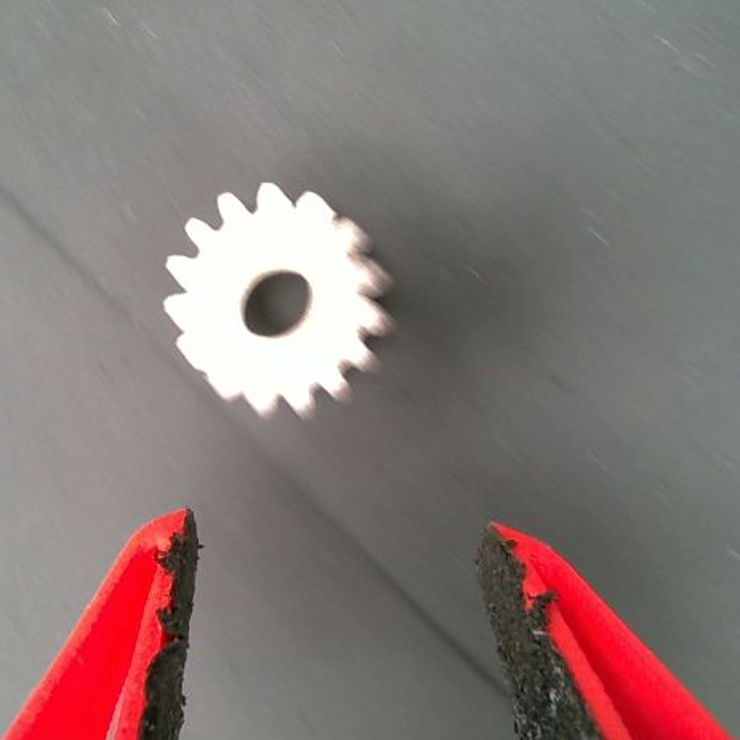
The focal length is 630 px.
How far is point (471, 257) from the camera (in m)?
0.13
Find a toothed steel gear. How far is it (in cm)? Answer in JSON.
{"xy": [300, 239], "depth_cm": 12.2}
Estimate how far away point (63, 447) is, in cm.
14.9
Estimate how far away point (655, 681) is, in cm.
6.5
